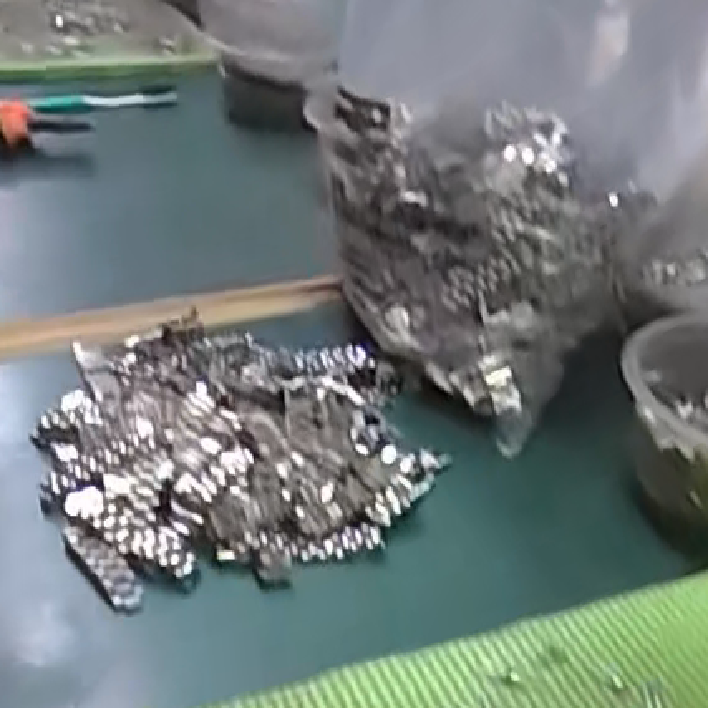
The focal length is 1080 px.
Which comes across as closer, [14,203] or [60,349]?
[60,349]

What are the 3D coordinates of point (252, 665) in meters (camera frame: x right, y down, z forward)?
(-0.038, 0.116, 0.399)

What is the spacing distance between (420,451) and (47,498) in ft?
0.537

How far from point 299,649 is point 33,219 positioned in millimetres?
482

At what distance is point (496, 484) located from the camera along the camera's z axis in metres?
0.493

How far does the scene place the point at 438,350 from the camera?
0.524 m

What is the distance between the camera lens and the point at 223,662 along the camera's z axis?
0.395 metres

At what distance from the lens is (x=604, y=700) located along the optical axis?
0.372 meters

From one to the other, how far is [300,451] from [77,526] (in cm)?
10.0

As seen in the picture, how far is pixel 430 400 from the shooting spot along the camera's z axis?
0.539 m

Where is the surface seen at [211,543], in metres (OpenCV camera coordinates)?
(-0.056, 0.075, 0.423)

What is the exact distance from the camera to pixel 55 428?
1.577 ft

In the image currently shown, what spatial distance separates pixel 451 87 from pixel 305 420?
0.253 meters

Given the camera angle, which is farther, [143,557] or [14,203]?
[14,203]

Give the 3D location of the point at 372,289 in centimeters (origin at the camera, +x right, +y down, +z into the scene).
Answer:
(0.9, -3.2, 54.1)

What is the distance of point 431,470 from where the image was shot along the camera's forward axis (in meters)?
0.484

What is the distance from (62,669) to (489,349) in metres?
0.250

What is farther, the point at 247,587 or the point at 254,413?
the point at 254,413

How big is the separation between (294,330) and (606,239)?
187 millimetres

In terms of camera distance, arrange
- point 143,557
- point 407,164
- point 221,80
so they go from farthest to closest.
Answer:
point 221,80 → point 407,164 → point 143,557

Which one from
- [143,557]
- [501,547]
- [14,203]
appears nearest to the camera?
[143,557]

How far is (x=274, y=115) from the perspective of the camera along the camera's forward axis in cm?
94.5

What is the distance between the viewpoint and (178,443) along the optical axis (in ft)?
1.477
